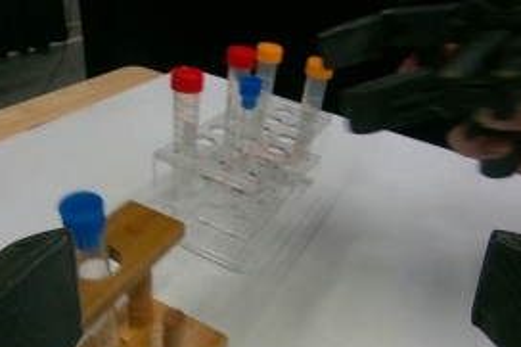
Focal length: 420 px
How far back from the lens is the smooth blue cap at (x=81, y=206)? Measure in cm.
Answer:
about 15.4 centimeters
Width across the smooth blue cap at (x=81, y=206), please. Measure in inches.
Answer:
about 0.6 inches
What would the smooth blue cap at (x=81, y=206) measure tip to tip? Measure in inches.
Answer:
about 0.9 inches
